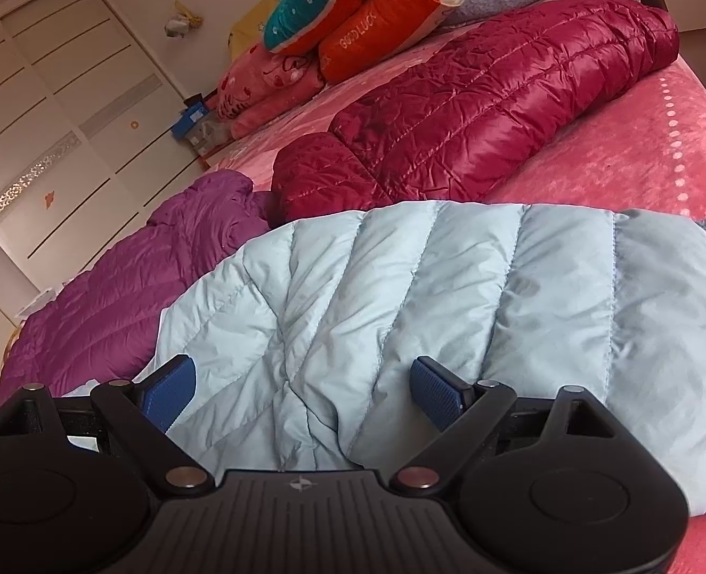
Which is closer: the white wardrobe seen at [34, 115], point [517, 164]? point [517, 164]
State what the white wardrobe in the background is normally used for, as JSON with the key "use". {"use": "storing clothes"}
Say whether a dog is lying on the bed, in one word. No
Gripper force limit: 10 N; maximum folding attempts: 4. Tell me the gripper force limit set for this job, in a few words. 10 N
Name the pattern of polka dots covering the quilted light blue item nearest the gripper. No polka dots; it's plain light blue.
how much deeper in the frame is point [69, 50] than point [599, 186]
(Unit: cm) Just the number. 140
